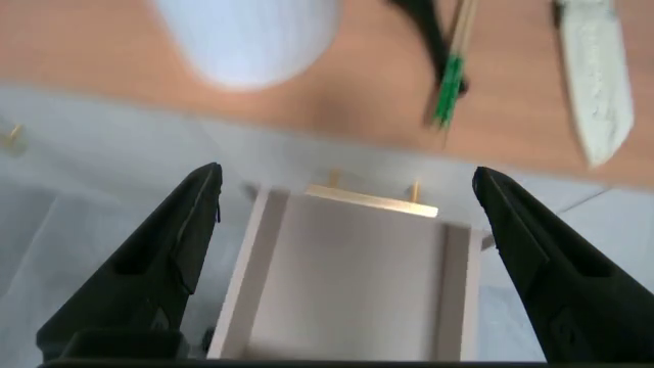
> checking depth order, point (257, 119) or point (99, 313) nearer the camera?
Point (99, 313).
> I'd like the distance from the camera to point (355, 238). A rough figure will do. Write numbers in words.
Sixty-four centimetres.
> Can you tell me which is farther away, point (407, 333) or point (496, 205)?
Point (407, 333).
